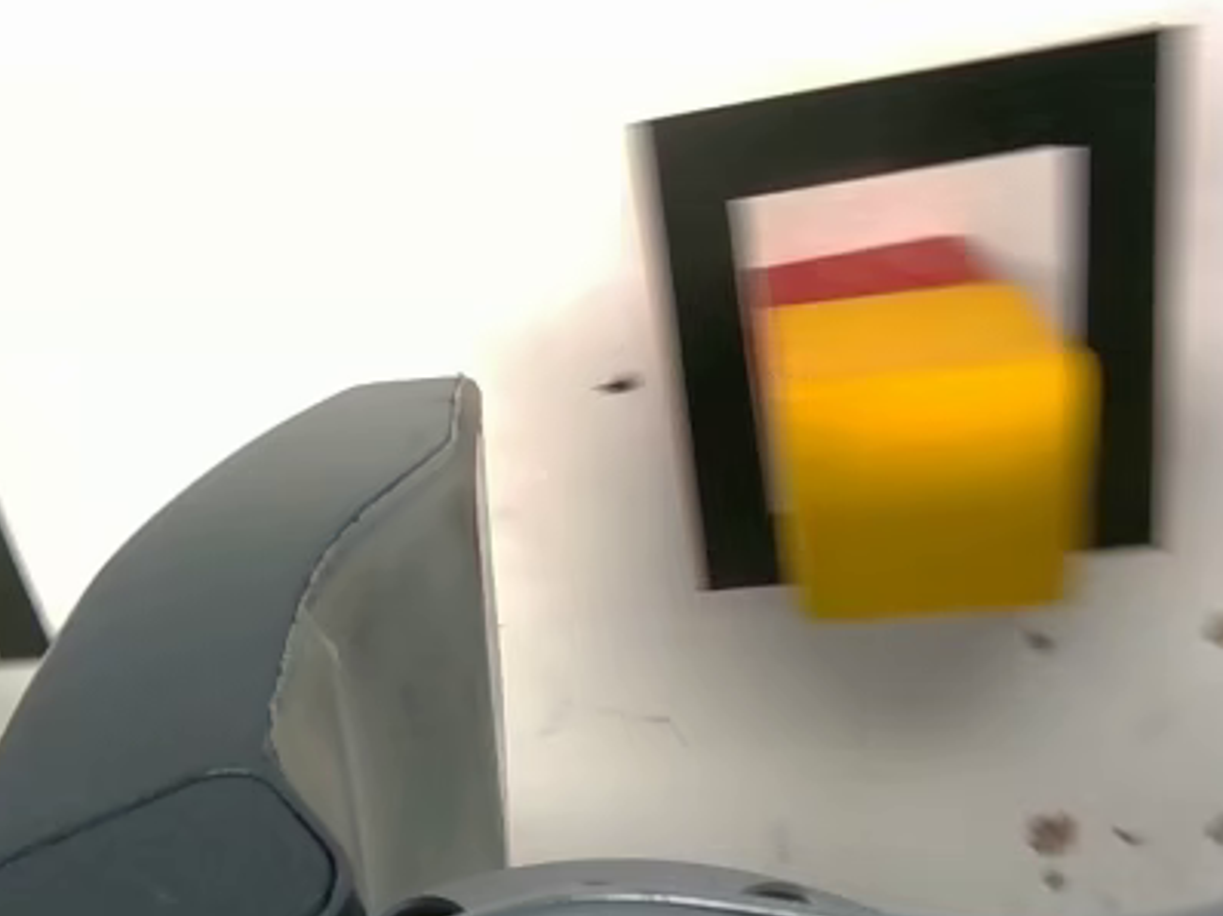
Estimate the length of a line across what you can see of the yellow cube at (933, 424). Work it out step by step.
Actual span ~ 5.2 cm
Edges: (918, 293), (956, 610)
Span in the image = sqrt((956 - 918)**2 + (610 - 293)**2) = 319 px
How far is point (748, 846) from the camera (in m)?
0.31
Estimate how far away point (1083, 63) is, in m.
0.22
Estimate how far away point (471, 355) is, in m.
0.26
